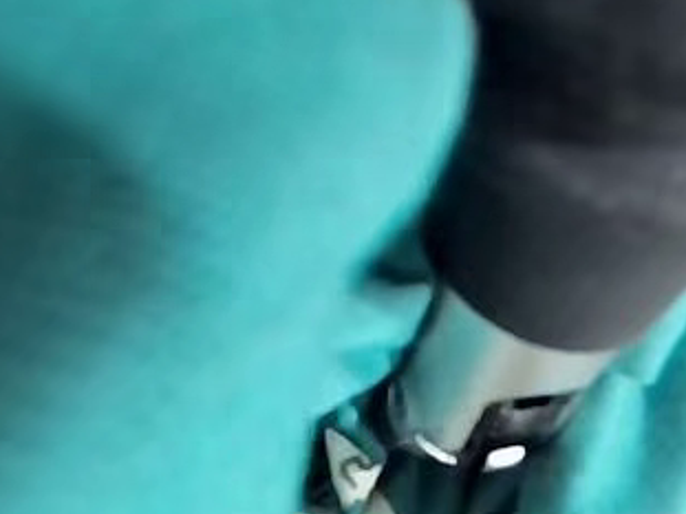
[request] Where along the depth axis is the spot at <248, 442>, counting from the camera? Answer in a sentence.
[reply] The camera's distance to the spot at <248, 442> comes out to 5.7 centimeters.
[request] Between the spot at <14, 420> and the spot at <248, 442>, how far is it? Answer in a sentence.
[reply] In the real scene, the spot at <248, 442> and the spot at <14, 420> are separated by 1.8 centimeters, point to point.
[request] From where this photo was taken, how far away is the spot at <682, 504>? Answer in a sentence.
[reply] From where the picture was taken, the spot at <682, 504> is about 7.7 centimeters away.
